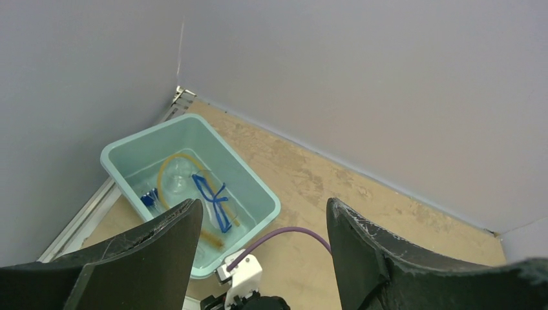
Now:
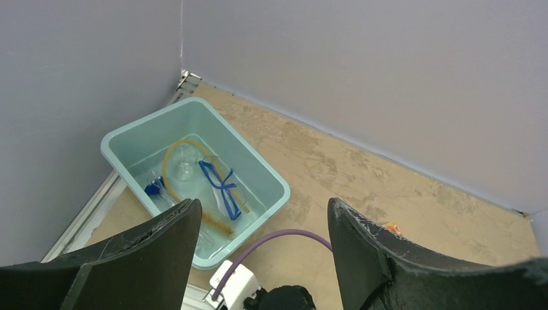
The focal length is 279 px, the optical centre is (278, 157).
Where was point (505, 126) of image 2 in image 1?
[476, 151]
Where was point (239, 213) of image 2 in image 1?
[230, 226]
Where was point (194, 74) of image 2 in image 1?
[189, 91]
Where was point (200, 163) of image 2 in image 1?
[194, 177]
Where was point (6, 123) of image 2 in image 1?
[16, 132]
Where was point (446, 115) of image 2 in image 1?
[424, 140]
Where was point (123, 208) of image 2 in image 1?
[115, 219]
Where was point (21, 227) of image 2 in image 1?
[13, 234]
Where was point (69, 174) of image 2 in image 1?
[65, 183]
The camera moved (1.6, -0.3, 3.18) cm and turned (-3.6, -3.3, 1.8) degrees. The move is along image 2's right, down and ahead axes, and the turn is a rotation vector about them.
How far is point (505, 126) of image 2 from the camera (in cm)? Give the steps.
Same point in image 1: (476, 151)
Lens distortion: small
With the camera's turn undone = (476, 151) rotated by (3.6, 3.3, -1.8) degrees = (502, 126)
Shift in x = 502 - 505 = -3 px, too small to triangulate
Depth ≈ 66.5 cm
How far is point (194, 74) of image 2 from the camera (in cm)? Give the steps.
Same point in image 1: (189, 91)
Lens distortion: small
With the camera's turn undone = (189, 91) rotated by (3.6, 3.3, -1.8) degrees = (203, 76)
Shift in x = 203 - 194 = 9 px, too small to triangulate
Depth ≈ 80.0 cm
